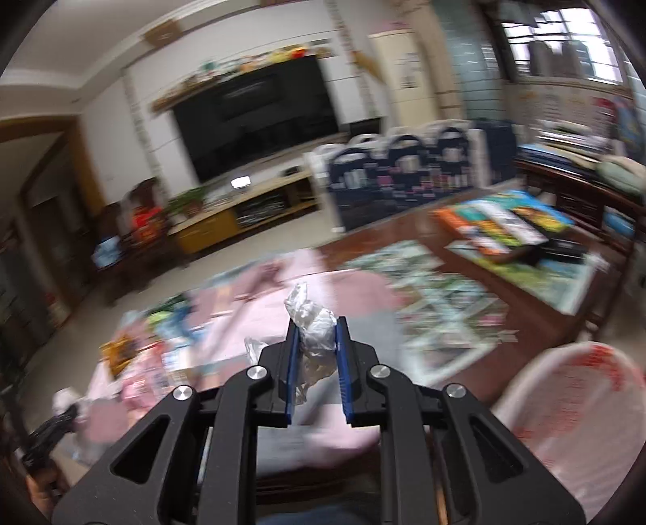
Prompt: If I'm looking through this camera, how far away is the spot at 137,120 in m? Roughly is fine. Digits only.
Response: 1.9

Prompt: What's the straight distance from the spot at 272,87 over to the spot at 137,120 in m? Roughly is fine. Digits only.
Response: 1.6

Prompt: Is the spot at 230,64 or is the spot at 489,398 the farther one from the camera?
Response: spot at 230,64

